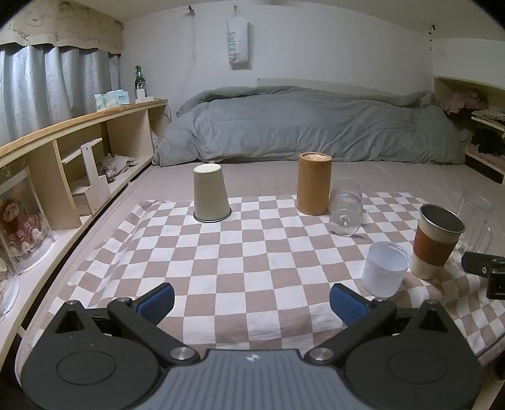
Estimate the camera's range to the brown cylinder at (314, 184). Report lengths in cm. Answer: About 45.6 cm
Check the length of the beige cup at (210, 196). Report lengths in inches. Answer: About 4.8 in
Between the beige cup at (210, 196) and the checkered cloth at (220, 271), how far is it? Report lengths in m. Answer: About 0.173 m
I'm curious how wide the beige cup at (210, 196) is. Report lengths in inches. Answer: About 2.7 in
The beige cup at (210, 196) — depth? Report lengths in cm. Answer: About 46.6 cm
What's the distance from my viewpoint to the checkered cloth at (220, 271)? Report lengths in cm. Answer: About 35.9 cm
